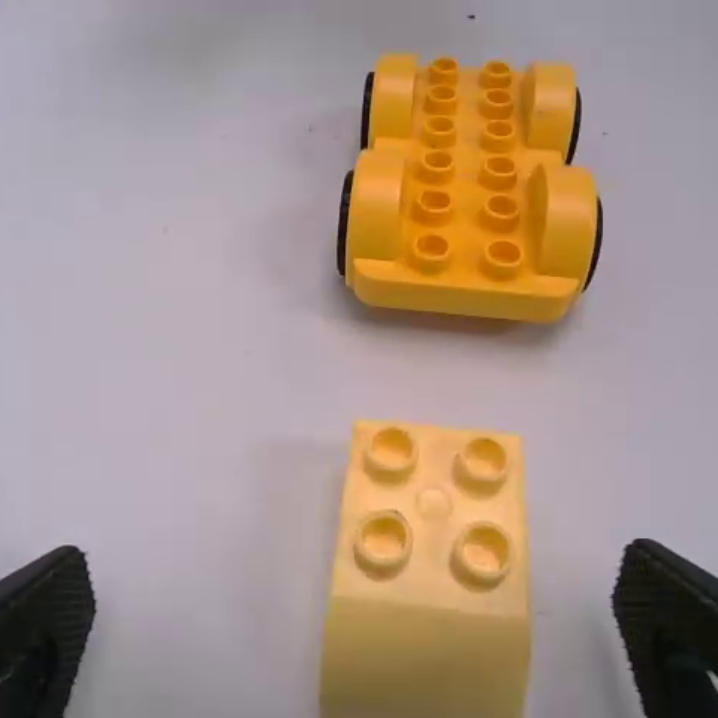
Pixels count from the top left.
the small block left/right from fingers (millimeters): right by 12
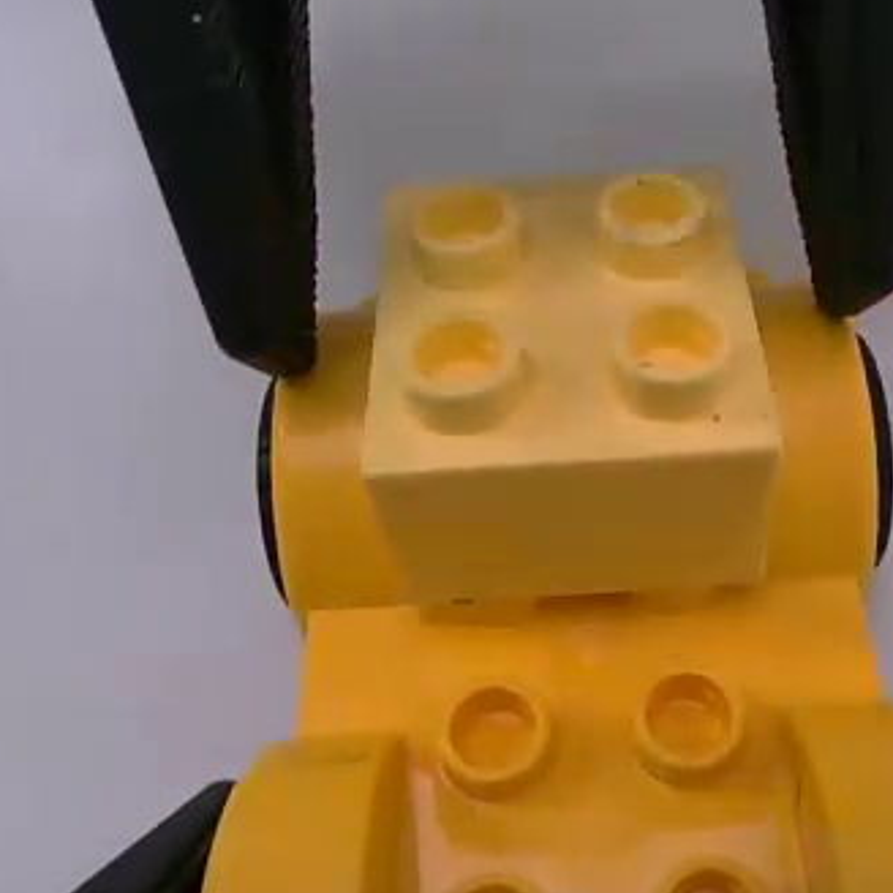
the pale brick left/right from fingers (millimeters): left by 3
